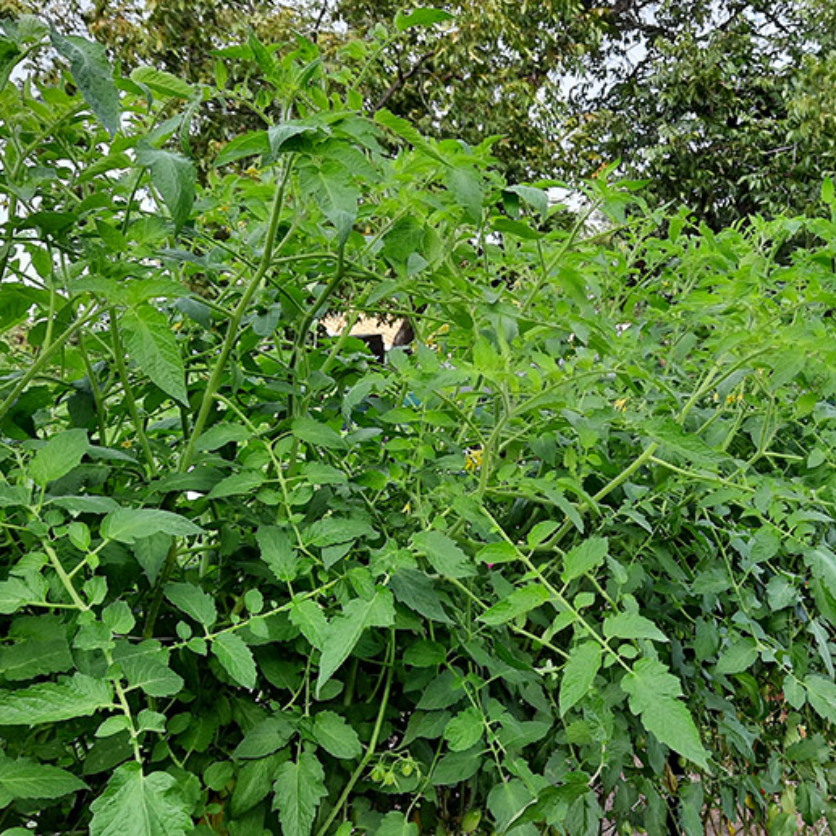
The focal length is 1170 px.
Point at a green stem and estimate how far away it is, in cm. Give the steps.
Pixel: (238, 319)
Edges: (183, 471), (290, 157)
Span in pixels = √((290 − 183)² + (471 − 157)²) = 332 px
True span ≈ 28.3 cm
Depth = focal length × true span ÷ span in pixels = 1170 × 28.3 ÷ 332 = 99.7 cm
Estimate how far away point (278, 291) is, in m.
1.228
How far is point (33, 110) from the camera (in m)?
1.040
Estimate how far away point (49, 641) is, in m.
0.913
